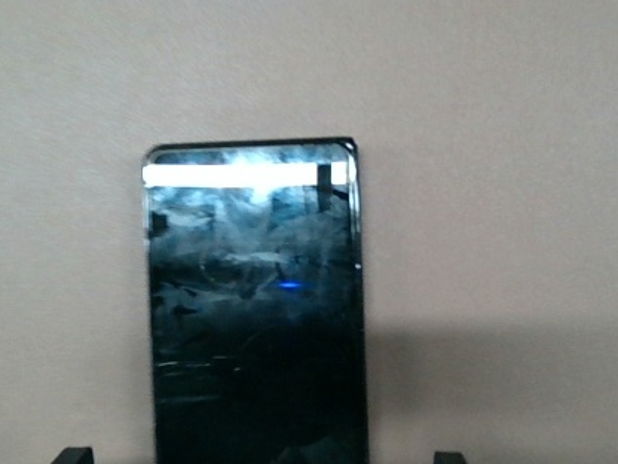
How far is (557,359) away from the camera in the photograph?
20.2cm

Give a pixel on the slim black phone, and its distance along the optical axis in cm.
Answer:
[257,374], 18.9 cm

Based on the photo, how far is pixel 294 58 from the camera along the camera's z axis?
20.4 centimetres

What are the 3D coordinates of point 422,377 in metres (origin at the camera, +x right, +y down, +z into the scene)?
(0.040, 0.051, 0.201)

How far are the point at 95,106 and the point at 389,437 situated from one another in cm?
15.6

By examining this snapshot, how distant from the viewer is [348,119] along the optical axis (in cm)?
20.4

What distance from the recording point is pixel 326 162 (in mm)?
191

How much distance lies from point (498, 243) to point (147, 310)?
0.126 metres

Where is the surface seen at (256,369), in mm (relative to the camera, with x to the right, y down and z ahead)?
(-18, 46, 189)

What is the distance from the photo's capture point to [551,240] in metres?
0.204

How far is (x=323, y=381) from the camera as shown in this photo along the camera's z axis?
0.189m

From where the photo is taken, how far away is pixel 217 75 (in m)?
0.204

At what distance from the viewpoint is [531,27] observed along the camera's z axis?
0.677ft

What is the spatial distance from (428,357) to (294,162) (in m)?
0.083

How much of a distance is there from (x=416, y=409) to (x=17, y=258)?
0.150 m
